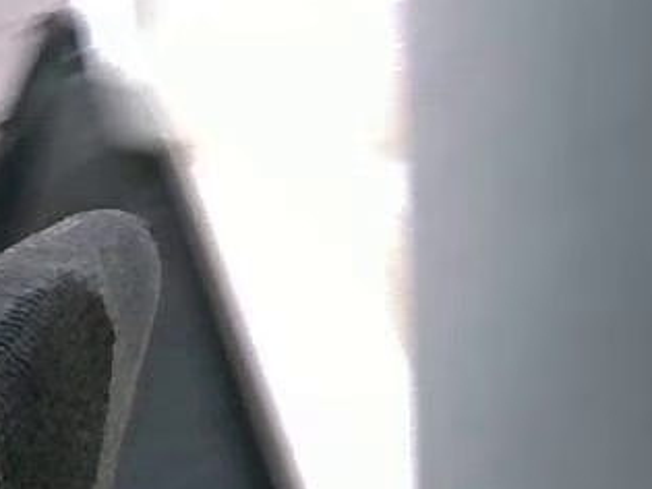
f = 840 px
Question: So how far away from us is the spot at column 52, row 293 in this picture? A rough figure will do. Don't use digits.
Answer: eight centimetres

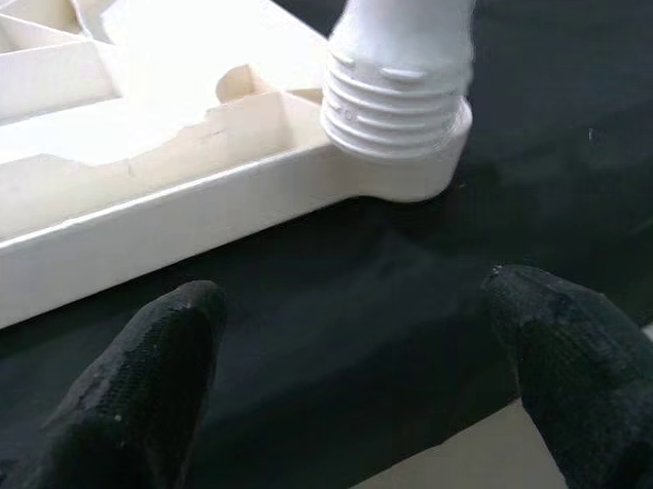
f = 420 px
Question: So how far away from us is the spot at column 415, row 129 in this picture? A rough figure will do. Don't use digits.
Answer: sixteen centimetres

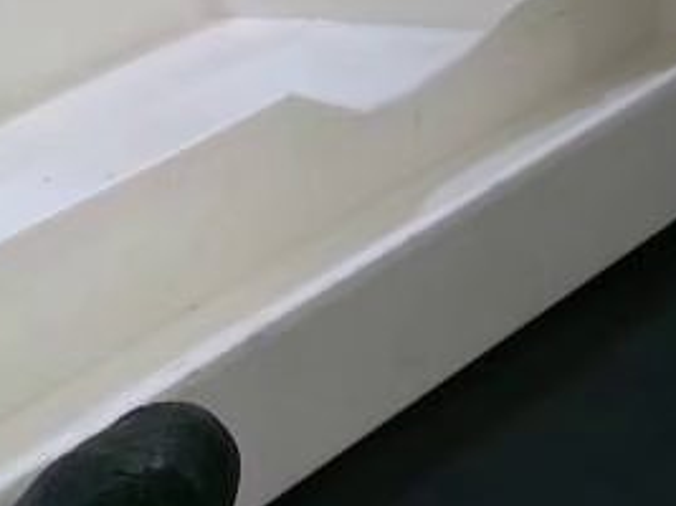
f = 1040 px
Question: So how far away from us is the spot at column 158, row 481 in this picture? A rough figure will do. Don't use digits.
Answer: eight centimetres

